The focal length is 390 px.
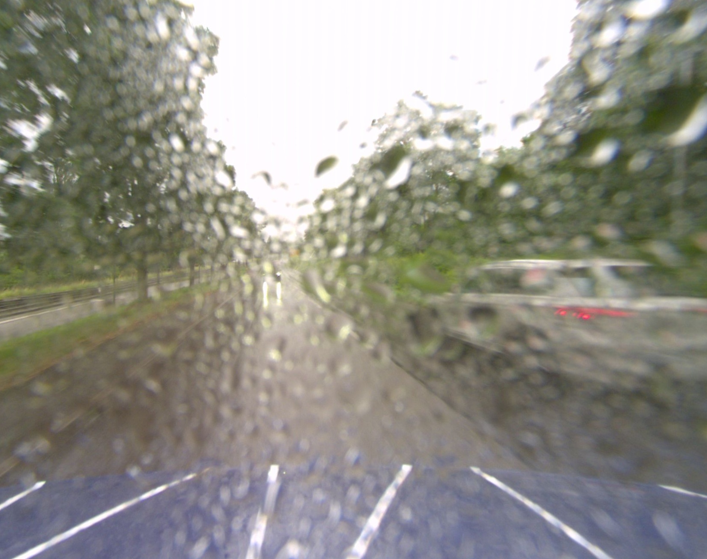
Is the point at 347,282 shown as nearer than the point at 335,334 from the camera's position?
No

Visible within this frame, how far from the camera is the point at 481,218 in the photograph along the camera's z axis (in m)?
26.0

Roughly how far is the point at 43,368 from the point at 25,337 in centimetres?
1292

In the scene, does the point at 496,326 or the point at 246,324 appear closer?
the point at 496,326

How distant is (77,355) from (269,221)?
2222 inches

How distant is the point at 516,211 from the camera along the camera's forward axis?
2311 cm

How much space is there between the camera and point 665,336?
3.53 metres

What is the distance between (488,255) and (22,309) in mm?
31097

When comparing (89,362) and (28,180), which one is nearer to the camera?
(89,362)

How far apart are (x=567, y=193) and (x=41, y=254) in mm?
25462

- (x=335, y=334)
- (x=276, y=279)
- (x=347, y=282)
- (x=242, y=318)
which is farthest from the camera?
(x=276, y=279)

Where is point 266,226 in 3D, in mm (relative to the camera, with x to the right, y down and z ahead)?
(-14480, -8623, 61629)

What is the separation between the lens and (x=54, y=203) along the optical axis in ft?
29.0

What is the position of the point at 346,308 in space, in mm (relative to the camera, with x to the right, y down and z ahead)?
(-429, 1069, 14970)

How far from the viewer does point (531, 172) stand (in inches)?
930

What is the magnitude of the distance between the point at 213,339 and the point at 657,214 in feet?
53.1

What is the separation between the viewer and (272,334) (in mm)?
9295

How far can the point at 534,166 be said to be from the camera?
23.5m

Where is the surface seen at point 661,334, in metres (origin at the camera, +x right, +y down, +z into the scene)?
(2.28, 0.42, 3.57)

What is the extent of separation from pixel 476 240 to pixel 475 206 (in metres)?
2.13

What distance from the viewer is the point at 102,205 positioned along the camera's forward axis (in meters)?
12.2

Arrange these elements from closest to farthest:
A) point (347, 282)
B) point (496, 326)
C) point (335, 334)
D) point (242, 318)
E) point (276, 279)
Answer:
point (496, 326) < point (335, 334) < point (242, 318) < point (347, 282) < point (276, 279)

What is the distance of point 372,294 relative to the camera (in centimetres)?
2088
